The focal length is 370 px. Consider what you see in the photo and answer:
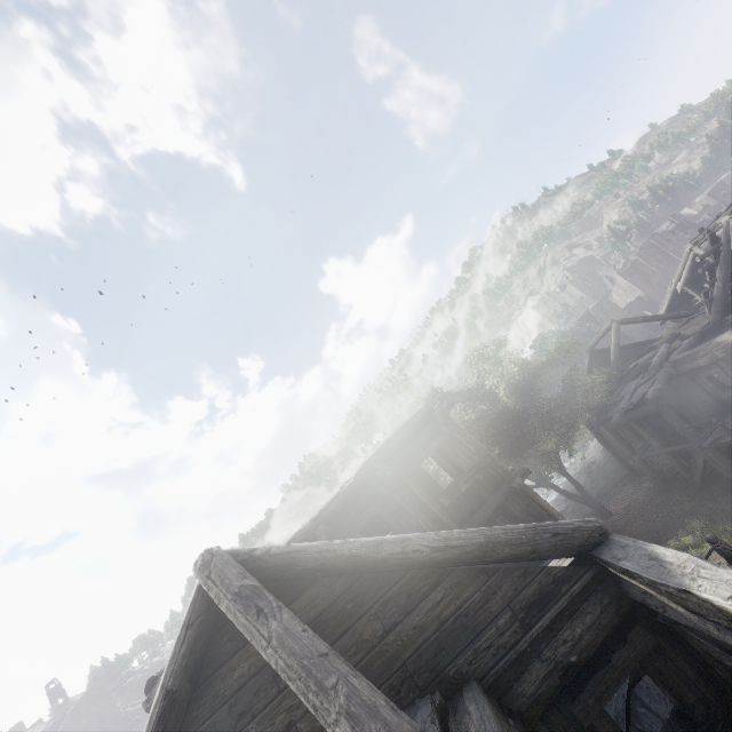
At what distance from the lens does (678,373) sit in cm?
1792

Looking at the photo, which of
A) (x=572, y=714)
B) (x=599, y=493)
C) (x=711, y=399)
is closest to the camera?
(x=572, y=714)

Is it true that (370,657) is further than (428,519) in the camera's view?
No

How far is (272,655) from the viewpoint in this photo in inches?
133

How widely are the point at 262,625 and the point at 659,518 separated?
22.1 metres

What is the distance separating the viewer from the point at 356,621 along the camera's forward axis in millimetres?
4758

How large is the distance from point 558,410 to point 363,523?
17.7 meters

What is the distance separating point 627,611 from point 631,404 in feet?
57.0

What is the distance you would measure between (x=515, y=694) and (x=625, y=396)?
20.2m

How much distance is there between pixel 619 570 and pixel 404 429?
6279 mm

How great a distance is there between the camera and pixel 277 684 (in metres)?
4.62

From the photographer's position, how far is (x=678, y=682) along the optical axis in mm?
4438

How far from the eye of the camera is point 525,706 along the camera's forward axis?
4.31 m

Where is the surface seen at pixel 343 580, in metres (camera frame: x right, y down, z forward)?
(-0.30, 2.89, 4.93)

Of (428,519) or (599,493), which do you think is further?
(599,493)

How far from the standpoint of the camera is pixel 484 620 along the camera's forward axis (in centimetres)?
462

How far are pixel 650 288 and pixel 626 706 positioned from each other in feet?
264

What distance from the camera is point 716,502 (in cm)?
1659

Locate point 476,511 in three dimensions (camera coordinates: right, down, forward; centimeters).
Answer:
(286, 378, 948)

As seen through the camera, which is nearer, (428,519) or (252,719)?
(252,719)

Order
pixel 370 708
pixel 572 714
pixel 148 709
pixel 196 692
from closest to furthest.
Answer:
pixel 370 708
pixel 572 714
pixel 196 692
pixel 148 709

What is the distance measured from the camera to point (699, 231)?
31.7 meters

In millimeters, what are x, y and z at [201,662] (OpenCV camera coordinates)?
(-2107, 3811, 4699)
